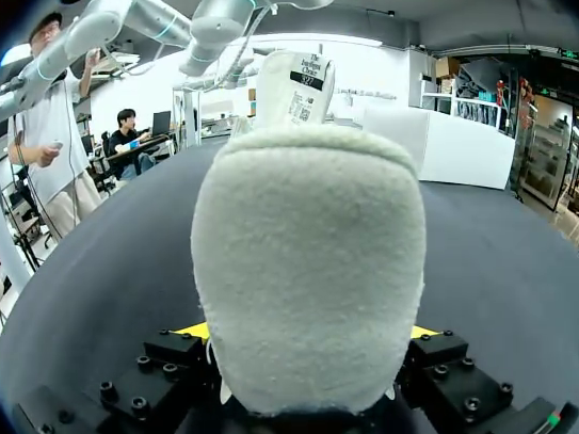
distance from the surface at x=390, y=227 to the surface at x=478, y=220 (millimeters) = 324
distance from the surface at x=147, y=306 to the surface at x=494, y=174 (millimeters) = 661
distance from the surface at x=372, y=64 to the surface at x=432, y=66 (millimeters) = 1408
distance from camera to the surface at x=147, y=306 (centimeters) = 14.4
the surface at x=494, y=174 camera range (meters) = 0.360
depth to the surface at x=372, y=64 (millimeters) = 3533
